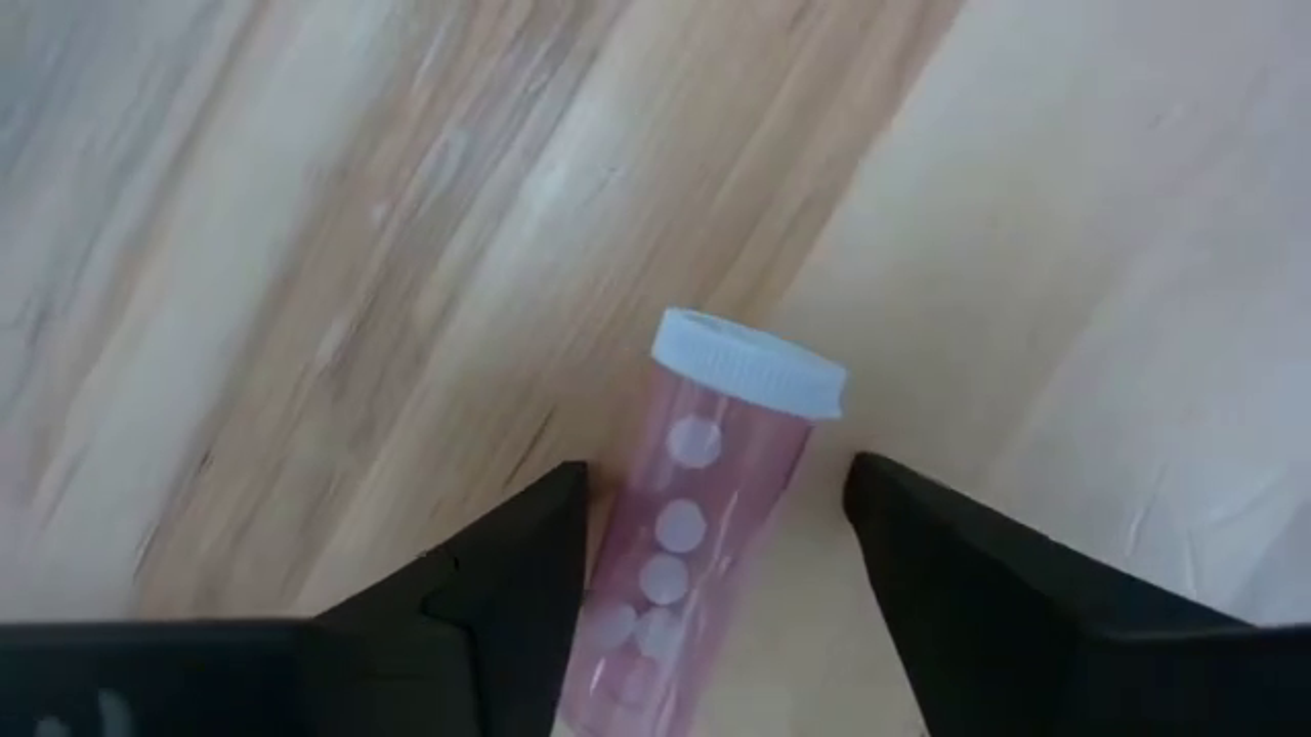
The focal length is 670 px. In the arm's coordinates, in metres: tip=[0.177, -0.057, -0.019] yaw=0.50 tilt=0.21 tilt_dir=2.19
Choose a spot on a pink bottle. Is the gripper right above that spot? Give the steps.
Pink bottle: at (744, 389)
Spot straight below the gripper: (723, 490)
Offset right in the image: about 0.002 m
Offset up in the image: about 0.020 m
Image right, in the arm's axes = (cos(yaw), sin(yaw)) = (cos(0.50), sin(0.50)) = (0.878, 0.479)
Image up, in the arm's axes = (-sin(yaw), cos(yaw)) = (-0.479, 0.878)
Move = offset right * image right + offset up * image up = 0.002 * (0.878, 0.479) + 0.020 * (-0.479, 0.878) = (-0.008, 0.019) m
Goal = tip + move = (0.177, -0.057) + (-0.008, 0.019) = (0.169, -0.038) m
Distance to move = sqrt((-0.008)^2 + 0.019^2) = 0.021 m
Lined up (within 0.02 m)? 0.021 >= 0.02, so no
